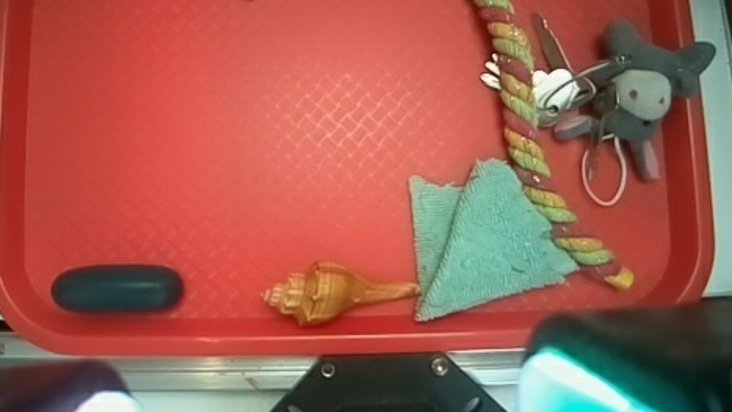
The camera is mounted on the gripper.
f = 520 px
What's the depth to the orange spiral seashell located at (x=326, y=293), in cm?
25.4 cm
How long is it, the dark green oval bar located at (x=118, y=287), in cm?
6.6 cm
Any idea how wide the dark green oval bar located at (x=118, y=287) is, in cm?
2.4 cm
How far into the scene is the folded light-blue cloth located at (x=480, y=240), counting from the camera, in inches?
10.5 in
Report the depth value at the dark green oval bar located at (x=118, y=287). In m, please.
0.257 m
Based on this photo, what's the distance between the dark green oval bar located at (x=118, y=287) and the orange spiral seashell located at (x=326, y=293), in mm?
105 mm
